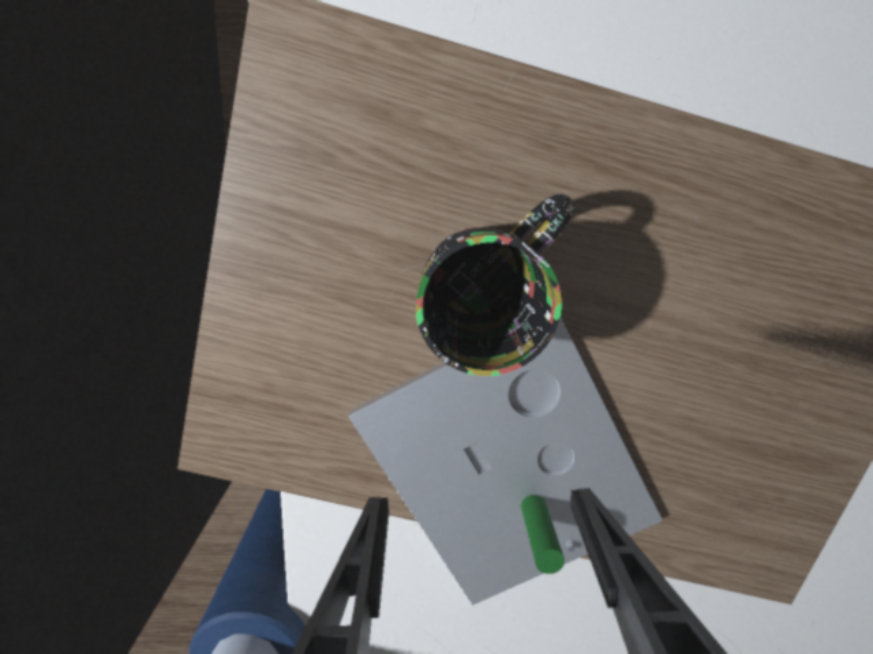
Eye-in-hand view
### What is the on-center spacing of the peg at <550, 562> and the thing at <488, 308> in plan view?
17.7 centimetres

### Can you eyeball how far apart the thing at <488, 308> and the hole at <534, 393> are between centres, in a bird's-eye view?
9.2 centimetres

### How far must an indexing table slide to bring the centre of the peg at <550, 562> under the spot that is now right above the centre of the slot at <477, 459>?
5.7 centimetres

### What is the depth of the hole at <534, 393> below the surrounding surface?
0.8 centimetres

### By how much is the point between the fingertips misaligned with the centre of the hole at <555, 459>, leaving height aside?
13.7 centimetres

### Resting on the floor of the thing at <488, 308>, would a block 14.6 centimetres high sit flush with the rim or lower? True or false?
false

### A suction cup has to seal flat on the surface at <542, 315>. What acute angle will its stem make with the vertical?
88 deg

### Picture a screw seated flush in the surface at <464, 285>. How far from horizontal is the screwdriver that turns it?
90 deg

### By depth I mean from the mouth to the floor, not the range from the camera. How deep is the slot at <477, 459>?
0.6 centimetres

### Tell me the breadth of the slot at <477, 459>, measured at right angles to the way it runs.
1.0 centimetres

